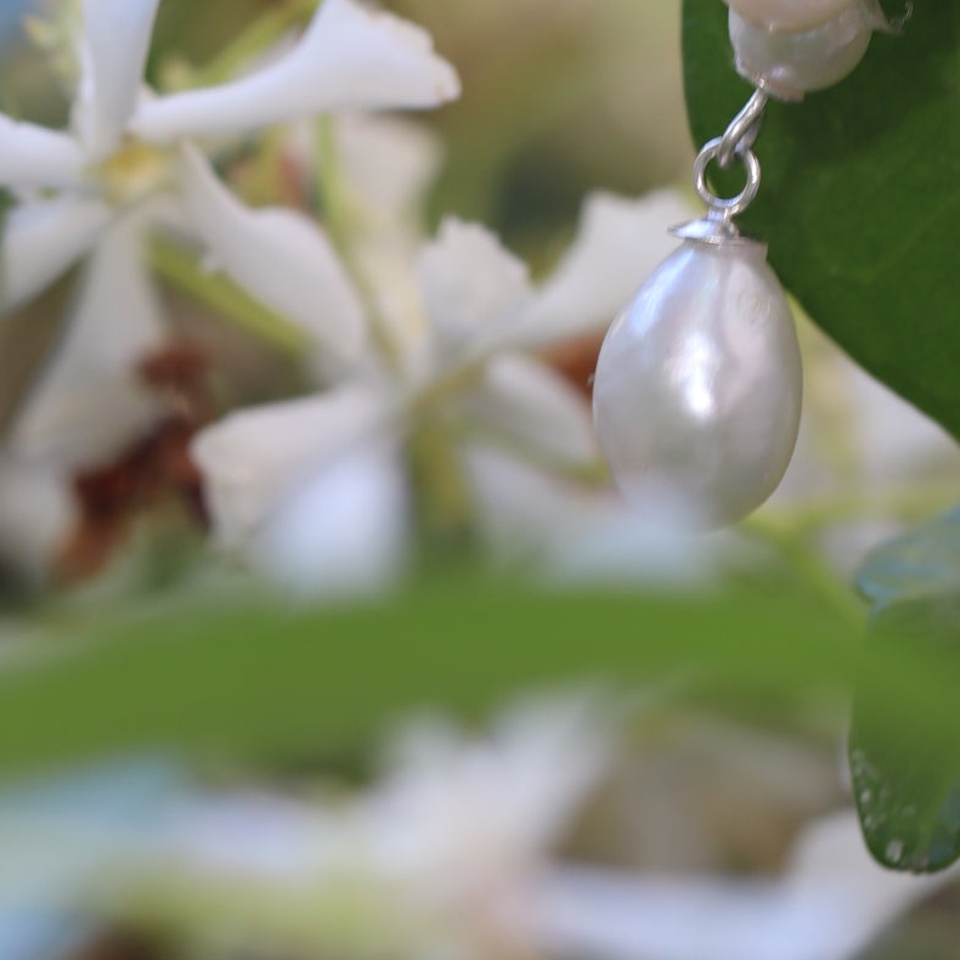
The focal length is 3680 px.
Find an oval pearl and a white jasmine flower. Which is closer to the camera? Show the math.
Oval pearl: pixel (701, 387), depth ≈ 14.0 cm
White jasmine flower: pixel (130, 176), depth ≈ 16.2 cm
Depths: 14.0 < 16.2
Answer: oval pearl
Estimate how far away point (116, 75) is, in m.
0.155
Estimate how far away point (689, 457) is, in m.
0.141
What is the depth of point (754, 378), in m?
0.140
